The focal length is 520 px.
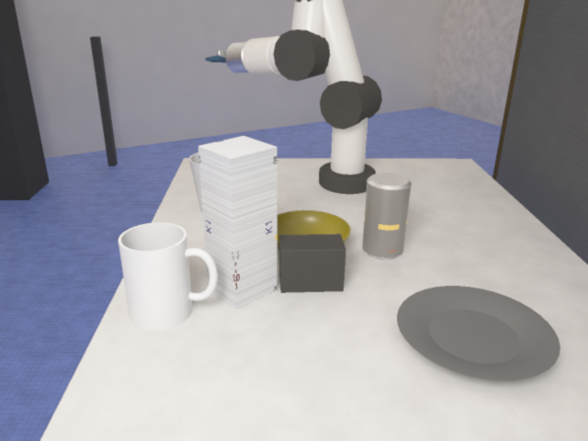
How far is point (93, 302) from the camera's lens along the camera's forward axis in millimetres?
1914

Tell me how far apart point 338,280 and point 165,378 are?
0.266 metres

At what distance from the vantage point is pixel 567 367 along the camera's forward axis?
587 mm

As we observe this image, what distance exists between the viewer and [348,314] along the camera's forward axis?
0.675 metres

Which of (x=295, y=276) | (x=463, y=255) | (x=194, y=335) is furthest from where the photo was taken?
(x=463, y=255)

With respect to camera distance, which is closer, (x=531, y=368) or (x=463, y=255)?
(x=531, y=368)

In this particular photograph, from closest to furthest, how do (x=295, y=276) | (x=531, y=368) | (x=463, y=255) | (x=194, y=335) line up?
(x=531, y=368) → (x=194, y=335) → (x=295, y=276) → (x=463, y=255)

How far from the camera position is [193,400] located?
535 mm

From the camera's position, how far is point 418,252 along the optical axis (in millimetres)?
834

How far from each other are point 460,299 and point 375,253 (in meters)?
0.158

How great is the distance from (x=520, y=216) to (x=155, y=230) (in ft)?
2.191

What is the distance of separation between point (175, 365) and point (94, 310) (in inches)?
56.09

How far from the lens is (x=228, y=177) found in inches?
23.98

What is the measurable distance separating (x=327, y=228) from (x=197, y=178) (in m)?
0.249

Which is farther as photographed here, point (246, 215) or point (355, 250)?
point (355, 250)

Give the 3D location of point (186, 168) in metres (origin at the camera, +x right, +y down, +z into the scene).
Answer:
(-0.245, -0.118, 1.186)

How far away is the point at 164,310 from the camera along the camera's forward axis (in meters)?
0.631

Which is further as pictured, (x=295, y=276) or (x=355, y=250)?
(x=355, y=250)

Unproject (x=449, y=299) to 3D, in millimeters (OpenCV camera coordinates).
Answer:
(207, 104, 693)

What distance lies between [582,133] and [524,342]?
0.511 m

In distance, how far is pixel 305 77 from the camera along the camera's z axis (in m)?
0.963

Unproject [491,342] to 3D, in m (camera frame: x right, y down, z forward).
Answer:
(0.234, 0.145, 0.621)

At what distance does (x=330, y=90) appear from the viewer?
994 millimetres
